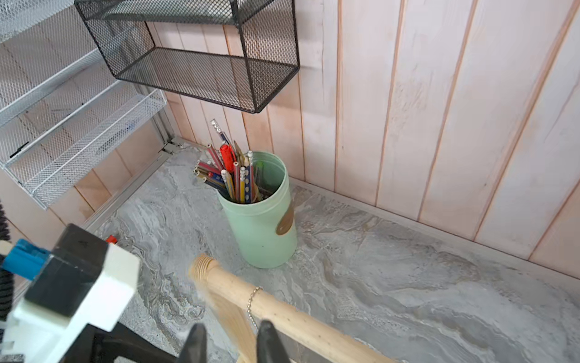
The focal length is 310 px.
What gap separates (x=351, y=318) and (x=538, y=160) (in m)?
0.294

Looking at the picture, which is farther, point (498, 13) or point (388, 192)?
point (388, 192)

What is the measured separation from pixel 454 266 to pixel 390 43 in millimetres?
312

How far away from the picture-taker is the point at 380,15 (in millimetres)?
396

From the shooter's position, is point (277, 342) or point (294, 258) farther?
point (294, 258)

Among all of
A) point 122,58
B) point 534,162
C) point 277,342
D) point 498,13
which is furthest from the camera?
point 122,58

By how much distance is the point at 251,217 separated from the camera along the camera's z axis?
433mm

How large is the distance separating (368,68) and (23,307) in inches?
17.32

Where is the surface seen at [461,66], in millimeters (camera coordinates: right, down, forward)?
(193, -125, 391)

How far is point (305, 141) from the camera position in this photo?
0.592 metres

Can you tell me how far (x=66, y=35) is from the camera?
52.8 centimetres

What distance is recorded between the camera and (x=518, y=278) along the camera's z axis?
485 millimetres

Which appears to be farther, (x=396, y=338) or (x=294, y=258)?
(x=294, y=258)

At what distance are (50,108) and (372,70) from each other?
0.587 m

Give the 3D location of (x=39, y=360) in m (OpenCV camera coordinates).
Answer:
(-0.125, 0.084, 0.137)

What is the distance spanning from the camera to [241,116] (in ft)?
2.106

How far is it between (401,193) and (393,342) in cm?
21.4

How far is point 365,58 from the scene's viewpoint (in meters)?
0.437

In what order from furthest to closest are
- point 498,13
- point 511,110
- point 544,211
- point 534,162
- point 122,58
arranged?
point 122,58 > point 544,211 > point 534,162 > point 511,110 > point 498,13

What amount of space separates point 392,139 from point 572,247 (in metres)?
0.245

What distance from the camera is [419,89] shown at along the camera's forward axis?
0.431 metres

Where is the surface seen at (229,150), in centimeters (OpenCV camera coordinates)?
(-7.9, -3.8, 38.2)

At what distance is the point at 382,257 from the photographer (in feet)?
1.714
